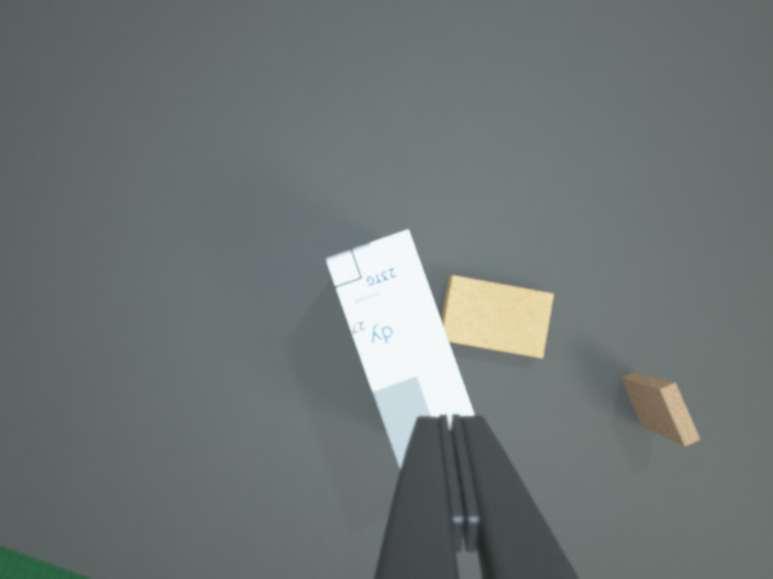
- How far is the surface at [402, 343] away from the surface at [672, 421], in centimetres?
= 24.9
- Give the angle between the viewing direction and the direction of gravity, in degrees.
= 2
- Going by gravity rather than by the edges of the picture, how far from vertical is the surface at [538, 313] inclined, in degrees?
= 90
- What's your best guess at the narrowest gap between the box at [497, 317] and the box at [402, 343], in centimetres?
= 0.6
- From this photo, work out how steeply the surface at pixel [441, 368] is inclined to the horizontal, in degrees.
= 0
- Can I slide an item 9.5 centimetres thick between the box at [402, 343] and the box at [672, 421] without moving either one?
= Yep.
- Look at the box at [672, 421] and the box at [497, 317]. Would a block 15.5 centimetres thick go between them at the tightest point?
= Nope.
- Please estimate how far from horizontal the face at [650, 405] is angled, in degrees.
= 90
